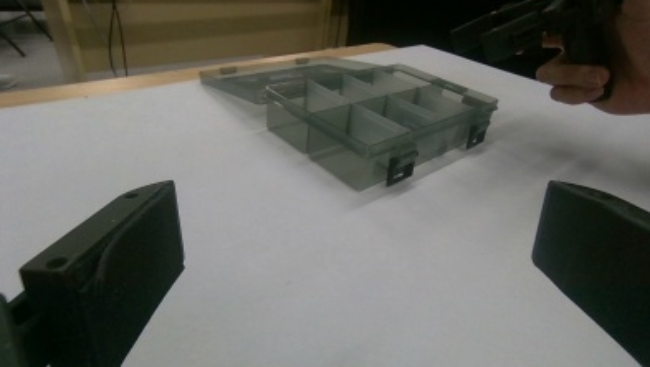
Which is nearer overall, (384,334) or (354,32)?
(384,334)

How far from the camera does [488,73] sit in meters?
0.588

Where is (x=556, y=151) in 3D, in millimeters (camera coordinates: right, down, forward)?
(239, -33, 373)

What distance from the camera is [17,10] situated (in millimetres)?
2540

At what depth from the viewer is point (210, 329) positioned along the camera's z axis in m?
0.171

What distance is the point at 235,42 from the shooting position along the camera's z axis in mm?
1628

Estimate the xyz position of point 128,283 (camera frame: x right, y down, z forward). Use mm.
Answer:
(-37, 19, 66)

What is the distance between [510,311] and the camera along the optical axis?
0.656 feet

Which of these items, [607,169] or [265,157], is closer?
[265,157]

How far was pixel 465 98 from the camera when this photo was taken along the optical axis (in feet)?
1.239

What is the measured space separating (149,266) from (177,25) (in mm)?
1621

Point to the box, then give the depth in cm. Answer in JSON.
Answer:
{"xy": [374, 126], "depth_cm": 29.9}

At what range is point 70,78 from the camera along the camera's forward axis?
151.9 centimetres

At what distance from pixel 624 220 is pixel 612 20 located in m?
0.320

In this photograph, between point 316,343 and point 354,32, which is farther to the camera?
point 354,32

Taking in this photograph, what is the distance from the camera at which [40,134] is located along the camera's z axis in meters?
0.297

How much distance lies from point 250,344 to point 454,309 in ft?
0.361

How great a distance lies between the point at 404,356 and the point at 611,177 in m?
0.298
